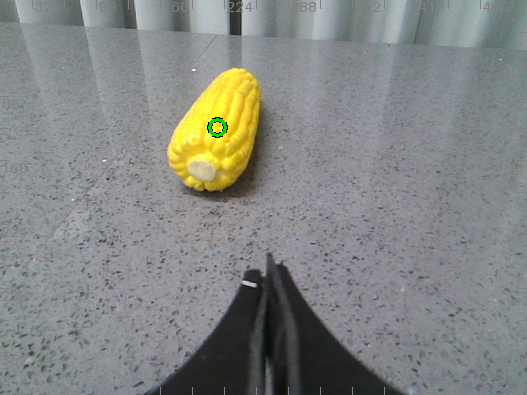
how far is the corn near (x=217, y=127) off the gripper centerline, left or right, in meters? left 0.030
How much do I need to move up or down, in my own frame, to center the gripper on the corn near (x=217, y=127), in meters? up 0.019
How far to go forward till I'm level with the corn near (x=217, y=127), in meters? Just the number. 0.145
